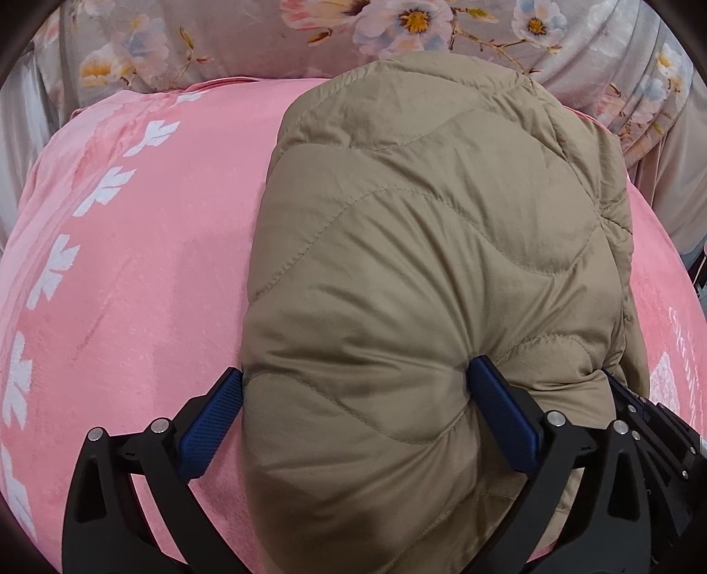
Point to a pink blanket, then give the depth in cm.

(146, 264), 18.4 centimeters

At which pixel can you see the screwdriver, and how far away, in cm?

screwdriver not found

